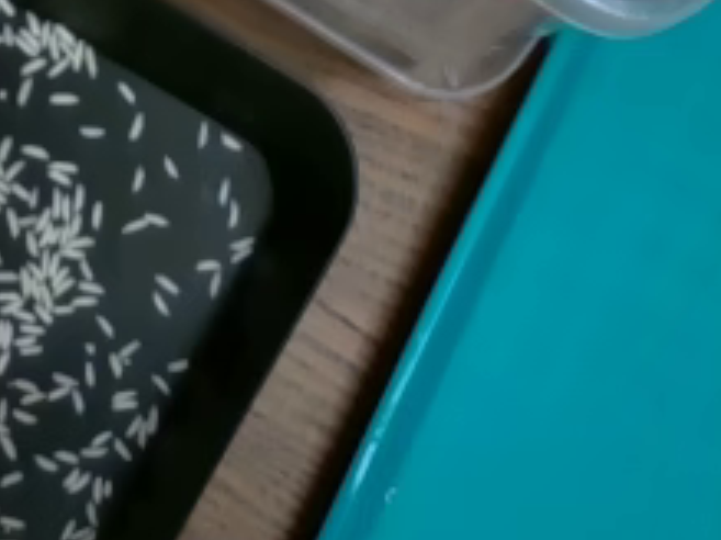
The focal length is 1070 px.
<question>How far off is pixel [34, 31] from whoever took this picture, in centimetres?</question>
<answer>25.6 centimetres</answer>
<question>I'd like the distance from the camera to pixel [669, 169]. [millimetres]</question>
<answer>303 millimetres</answer>
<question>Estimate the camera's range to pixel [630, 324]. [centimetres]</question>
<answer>30.2 centimetres</answer>
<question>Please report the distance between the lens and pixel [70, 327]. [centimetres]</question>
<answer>25.9 centimetres</answer>
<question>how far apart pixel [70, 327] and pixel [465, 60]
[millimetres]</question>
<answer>120 millimetres</answer>
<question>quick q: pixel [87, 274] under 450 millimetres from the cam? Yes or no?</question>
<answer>yes</answer>
